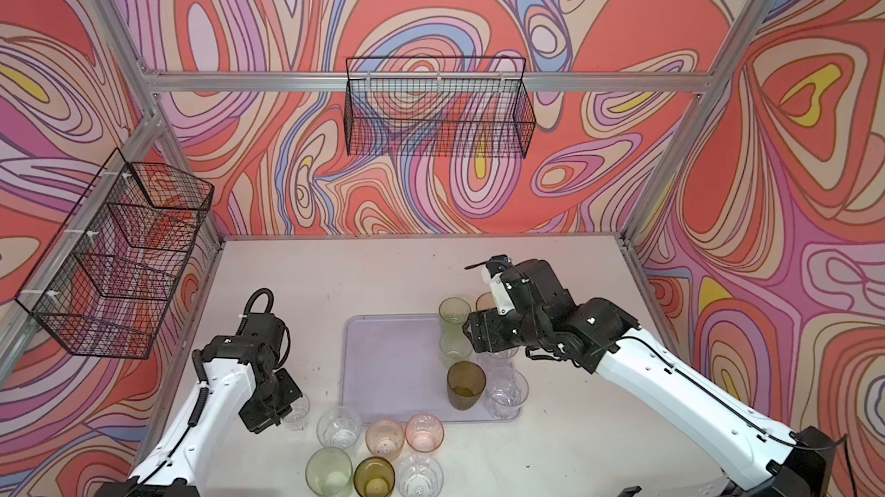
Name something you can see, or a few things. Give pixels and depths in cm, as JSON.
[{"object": "bright green cup", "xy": [455, 310], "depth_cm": 97.9}, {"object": "clear cup", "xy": [494, 360], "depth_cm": 96.7}, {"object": "clear faceted cup back", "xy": [508, 393], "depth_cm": 92.2}, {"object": "pale green large cup", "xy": [328, 473], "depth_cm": 83.2}, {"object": "lilac plastic tray", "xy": [392, 366], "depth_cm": 96.3}, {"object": "clear cup", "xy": [421, 477], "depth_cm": 82.4}]
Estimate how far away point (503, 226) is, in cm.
125.1
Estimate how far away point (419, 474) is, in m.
0.83
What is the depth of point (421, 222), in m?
1.25
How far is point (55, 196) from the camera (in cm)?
69.9
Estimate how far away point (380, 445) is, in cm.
86.3
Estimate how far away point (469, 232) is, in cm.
126.7
